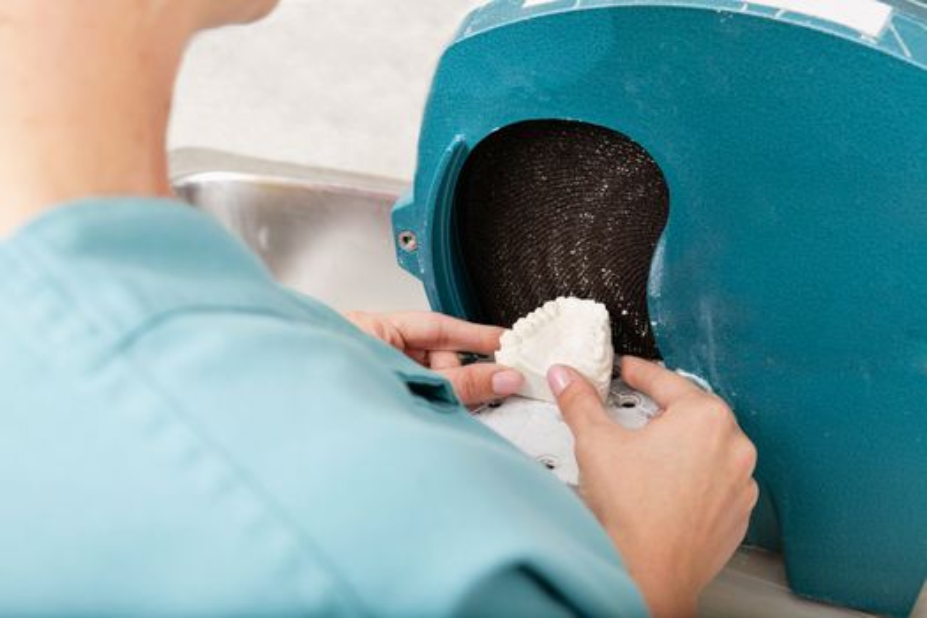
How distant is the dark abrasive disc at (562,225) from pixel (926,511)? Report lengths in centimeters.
25.4 centimetres
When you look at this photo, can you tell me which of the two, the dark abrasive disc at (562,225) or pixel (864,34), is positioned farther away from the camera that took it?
The dark abrasive disc at (562,225)
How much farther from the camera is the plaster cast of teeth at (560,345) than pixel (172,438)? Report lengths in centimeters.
34.6 centimetres
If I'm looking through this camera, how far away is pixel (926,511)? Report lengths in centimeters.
83.5 centimetres
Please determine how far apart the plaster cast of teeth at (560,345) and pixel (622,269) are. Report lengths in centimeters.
5.8 centimetres
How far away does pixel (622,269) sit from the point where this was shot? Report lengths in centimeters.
88.1 centimetres
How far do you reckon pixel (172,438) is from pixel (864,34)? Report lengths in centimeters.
40.8 centimetres
